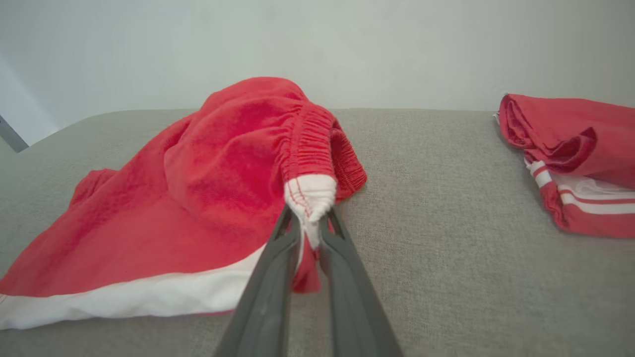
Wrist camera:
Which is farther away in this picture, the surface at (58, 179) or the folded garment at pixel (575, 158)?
surface at (58, 179)
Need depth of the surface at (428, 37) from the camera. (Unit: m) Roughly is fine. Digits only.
0.42
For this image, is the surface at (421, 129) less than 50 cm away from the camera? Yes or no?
Yes.
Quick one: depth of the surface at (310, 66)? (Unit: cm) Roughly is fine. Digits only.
51
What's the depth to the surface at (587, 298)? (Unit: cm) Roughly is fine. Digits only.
13
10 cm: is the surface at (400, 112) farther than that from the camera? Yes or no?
Yes.
